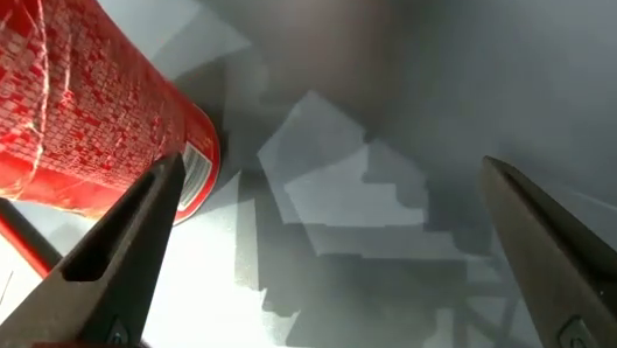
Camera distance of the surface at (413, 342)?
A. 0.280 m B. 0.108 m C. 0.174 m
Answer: C. 0.174 m
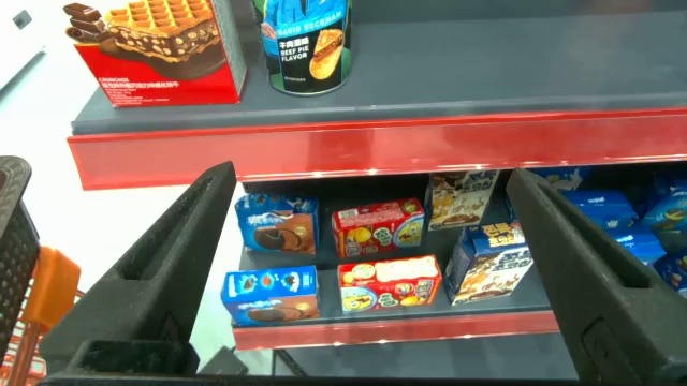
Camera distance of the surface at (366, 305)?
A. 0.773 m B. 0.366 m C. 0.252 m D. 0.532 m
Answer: D. 0.532 m
